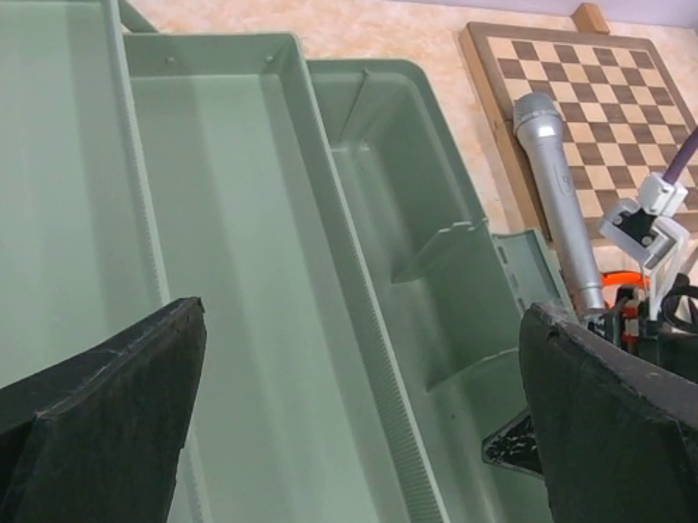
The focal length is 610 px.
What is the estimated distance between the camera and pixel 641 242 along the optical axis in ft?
1.118

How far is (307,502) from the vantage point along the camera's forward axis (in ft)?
1.062

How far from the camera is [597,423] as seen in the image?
0.101 meters

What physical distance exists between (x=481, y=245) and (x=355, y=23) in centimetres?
35.4

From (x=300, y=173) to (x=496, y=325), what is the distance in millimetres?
177

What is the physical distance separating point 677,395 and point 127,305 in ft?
0.808

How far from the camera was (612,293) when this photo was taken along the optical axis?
0.611 m

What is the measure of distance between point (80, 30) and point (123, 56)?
54mm

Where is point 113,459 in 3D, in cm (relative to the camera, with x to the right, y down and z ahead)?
(-3.7, 3.1, 9.8)

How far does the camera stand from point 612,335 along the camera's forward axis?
32.0cm

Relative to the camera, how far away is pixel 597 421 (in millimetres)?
101

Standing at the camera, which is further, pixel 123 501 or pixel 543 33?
pixel 543 33

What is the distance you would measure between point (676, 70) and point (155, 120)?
29.44 inches

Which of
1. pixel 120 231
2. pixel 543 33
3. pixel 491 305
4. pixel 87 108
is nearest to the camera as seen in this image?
pixel 120 231

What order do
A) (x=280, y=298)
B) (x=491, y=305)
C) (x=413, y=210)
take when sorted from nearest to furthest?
(x=280, y=298)
(x=491, y=305)
(x=413, y=210)

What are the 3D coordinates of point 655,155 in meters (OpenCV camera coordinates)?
(0.358, -0.124, 0.699)

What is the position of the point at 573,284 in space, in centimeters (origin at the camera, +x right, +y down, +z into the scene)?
(20.7, 2.1, 55.8)

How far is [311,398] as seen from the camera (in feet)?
1.142

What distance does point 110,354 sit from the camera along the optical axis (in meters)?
0.106

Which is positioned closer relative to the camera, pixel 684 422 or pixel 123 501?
pixel 684 422

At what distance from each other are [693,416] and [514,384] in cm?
35.0

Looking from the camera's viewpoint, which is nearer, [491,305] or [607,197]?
[491,305]

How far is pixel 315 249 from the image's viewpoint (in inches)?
15.20
